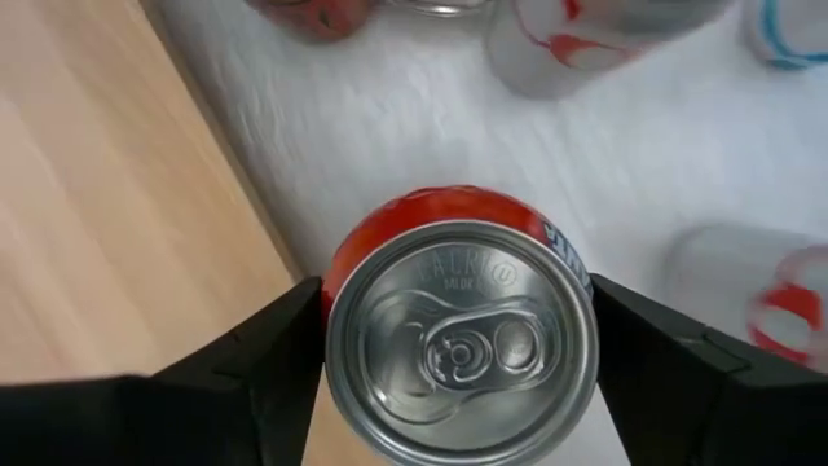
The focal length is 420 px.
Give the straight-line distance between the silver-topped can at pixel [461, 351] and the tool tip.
2.8 centimeters

